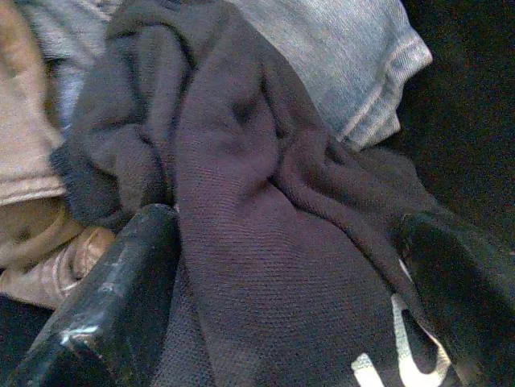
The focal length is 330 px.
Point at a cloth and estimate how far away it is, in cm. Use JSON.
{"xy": [197, 120], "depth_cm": 9.1}
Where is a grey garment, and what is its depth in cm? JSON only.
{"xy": [352, 50], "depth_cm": 15.3}
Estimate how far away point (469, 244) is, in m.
0.07
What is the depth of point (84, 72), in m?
0.13
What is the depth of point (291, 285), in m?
0.07
